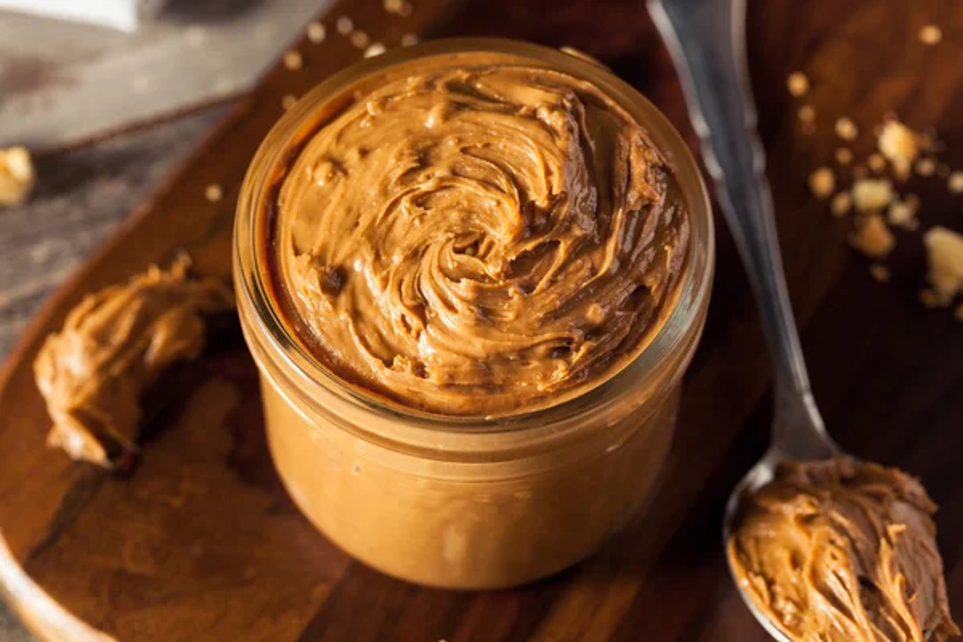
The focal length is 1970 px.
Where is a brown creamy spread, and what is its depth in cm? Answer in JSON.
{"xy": [477, 236], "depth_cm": 32.3}
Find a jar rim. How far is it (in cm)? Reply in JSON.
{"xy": [464, 424], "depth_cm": 31.1}
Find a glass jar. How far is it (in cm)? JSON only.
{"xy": [466, 463], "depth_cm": 31.7}
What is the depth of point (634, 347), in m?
0.321
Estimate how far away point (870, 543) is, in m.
0.352
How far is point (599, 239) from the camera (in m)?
0.324
